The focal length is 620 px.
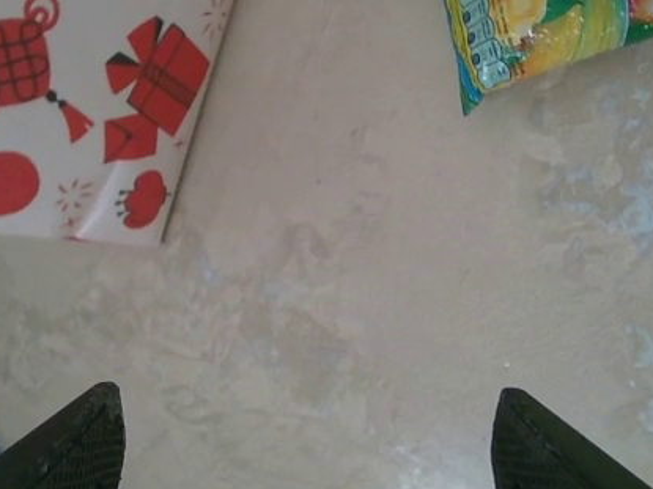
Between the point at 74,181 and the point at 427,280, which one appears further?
the point at 74,181

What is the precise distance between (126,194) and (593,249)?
9.05 inches

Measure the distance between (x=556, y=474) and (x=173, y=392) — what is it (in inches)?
12.47

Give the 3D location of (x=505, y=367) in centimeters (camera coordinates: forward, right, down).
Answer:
(24.2, 6.9, 4.7)

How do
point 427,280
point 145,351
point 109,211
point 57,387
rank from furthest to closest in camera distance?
point 57,387, point 145,351, point 109,211, point 427,280

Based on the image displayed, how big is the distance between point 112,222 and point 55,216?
3.3cm

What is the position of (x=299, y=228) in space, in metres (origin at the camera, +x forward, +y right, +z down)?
(0.307, -0.013, -0.008)

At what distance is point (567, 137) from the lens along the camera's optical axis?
22.8 cm

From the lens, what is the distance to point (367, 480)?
281 millimetres

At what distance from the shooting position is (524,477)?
0.084m

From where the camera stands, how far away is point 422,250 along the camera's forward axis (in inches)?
10.42

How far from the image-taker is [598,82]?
22.1 cm

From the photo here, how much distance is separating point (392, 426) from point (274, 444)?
0.072m

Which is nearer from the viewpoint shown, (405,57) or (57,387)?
(405,57)

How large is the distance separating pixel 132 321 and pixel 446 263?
221mm

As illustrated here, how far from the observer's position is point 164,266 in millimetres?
371

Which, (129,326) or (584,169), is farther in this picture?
(129,326)

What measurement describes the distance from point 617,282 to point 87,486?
0.191 m

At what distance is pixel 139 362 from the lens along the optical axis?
38.5cm

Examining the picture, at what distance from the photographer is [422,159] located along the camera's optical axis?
0.265 metres

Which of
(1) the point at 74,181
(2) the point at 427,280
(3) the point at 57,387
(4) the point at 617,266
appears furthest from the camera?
(3) the point at 57,387

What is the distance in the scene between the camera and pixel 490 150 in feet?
0.809

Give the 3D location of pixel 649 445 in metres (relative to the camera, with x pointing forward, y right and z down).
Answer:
(0.212, 0.107, 0.067)
